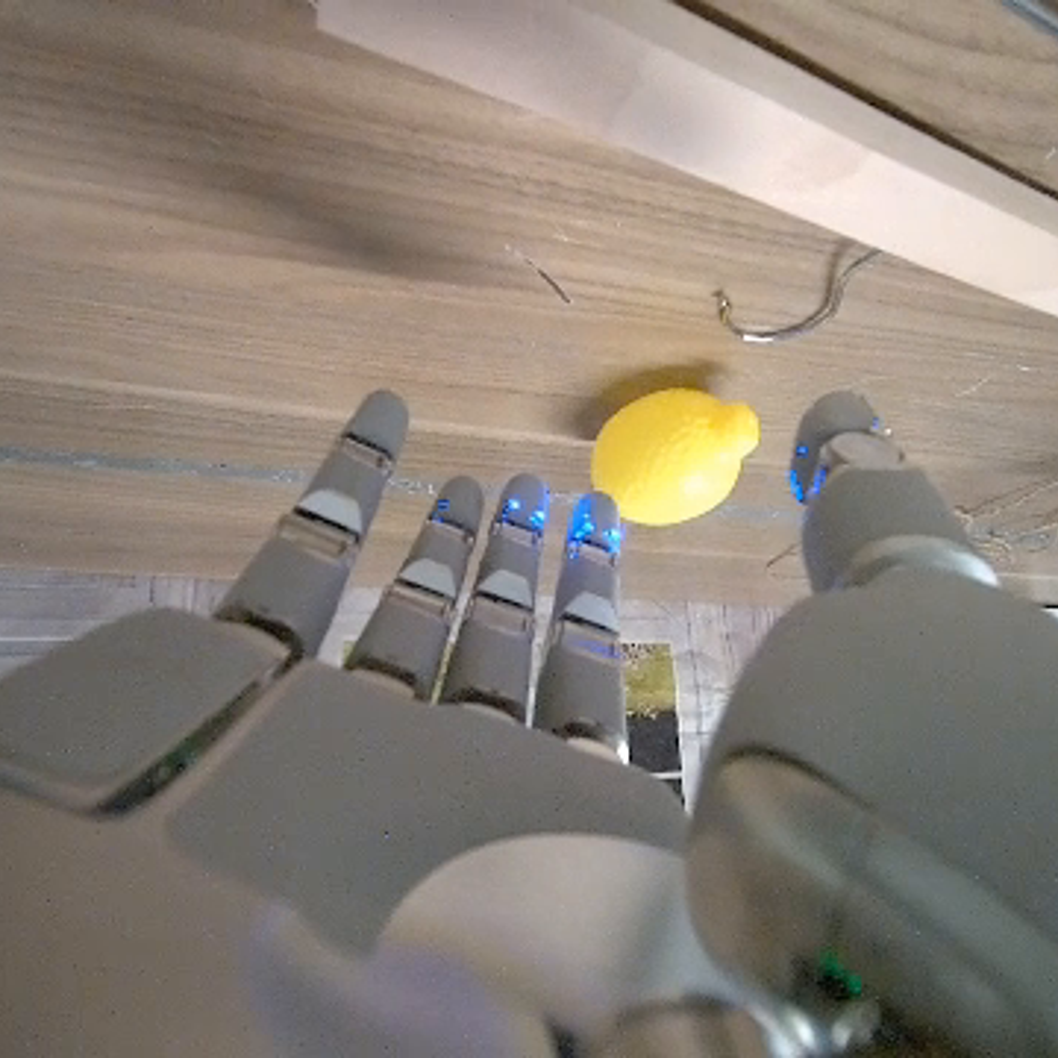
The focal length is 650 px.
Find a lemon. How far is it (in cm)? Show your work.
Location: (680, 439)
Endpoints: (595, 456), (742, 456)
Apparent size = 742 - 595 = 147 px
Actual size ≈ 6.7 cm
Distance from the camera = focal length × actual size / apparent size = 650 × 6.7 / 147 = 29.6 cm
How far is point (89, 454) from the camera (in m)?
0.363
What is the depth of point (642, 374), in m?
0.303
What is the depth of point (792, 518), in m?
0.487
